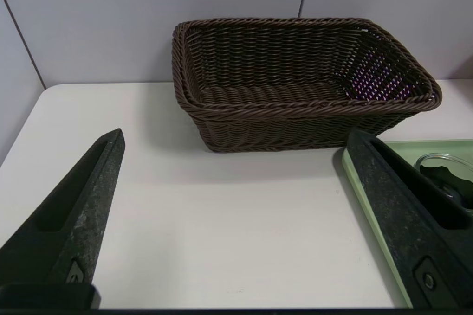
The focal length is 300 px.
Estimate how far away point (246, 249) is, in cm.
30.4
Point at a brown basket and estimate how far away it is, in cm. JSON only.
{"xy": [287, 81], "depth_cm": 48.3}
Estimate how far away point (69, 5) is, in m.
0.407
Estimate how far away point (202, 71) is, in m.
0.454
